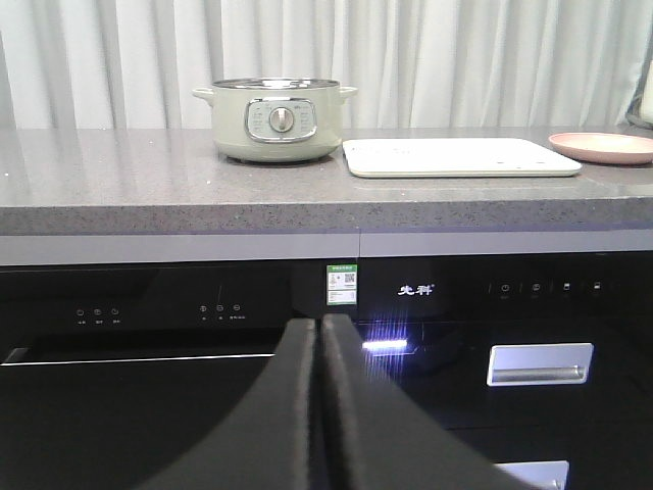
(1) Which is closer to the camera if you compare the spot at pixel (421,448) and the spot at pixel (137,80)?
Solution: The spot at pixel (421,448)
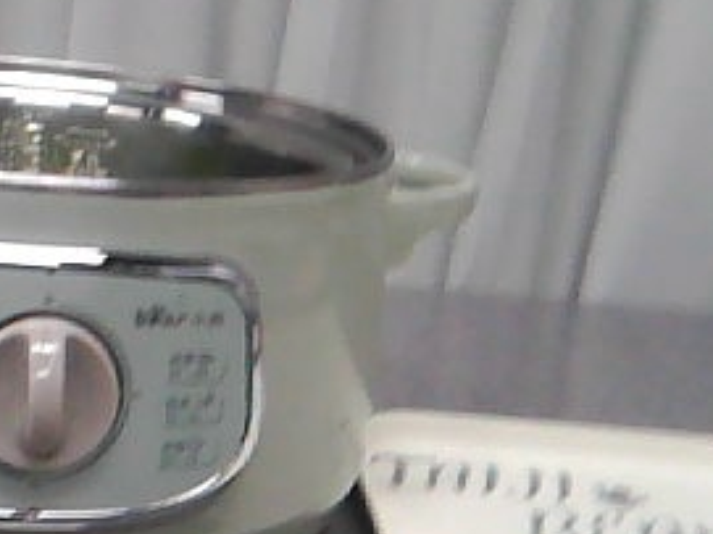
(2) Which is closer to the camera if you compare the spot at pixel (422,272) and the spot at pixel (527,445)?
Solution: The spot at pixel (527,445)
